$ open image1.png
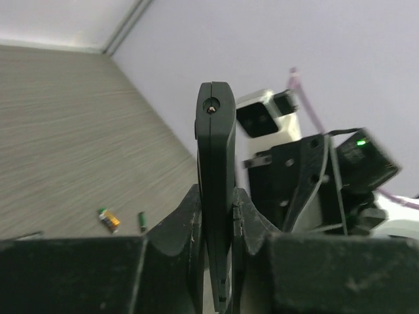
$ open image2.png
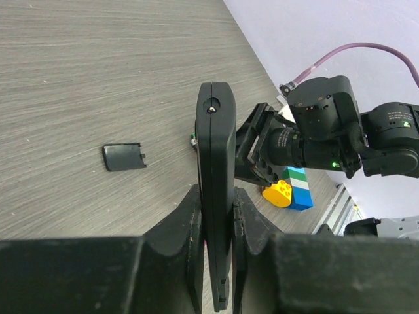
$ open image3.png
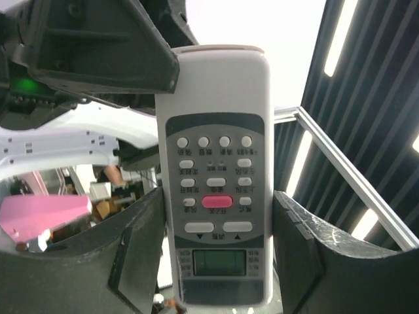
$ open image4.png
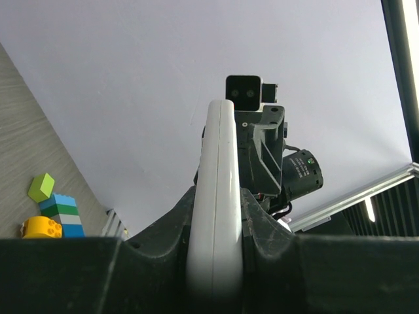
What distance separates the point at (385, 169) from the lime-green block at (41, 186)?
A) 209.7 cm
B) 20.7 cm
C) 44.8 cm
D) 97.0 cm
D
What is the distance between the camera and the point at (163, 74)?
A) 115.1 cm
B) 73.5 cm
B
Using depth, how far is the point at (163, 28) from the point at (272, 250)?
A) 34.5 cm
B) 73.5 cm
B
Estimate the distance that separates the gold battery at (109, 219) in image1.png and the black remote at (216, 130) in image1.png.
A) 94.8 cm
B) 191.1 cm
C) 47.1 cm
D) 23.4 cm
C
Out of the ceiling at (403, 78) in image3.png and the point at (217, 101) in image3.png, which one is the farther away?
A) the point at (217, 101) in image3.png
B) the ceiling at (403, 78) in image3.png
B
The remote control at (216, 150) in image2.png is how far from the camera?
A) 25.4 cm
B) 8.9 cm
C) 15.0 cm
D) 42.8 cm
B
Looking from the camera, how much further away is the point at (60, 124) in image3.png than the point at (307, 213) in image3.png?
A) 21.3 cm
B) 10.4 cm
A
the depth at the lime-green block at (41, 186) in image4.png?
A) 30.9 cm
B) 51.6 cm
B
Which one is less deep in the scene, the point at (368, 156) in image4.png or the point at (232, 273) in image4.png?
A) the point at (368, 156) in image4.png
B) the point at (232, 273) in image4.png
B
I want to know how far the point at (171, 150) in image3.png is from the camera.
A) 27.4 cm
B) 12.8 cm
B
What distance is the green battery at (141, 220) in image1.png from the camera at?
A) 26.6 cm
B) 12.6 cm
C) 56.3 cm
C
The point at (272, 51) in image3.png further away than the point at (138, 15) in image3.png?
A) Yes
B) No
A
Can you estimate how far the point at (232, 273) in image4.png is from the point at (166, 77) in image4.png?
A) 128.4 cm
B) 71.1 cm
B
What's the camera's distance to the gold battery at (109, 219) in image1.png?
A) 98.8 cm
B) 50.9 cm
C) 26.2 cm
B
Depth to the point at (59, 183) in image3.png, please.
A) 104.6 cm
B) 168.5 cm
A
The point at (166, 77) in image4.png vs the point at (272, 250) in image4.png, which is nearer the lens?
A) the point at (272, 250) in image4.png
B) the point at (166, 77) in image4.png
A
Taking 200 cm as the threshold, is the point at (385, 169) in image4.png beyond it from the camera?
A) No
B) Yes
A
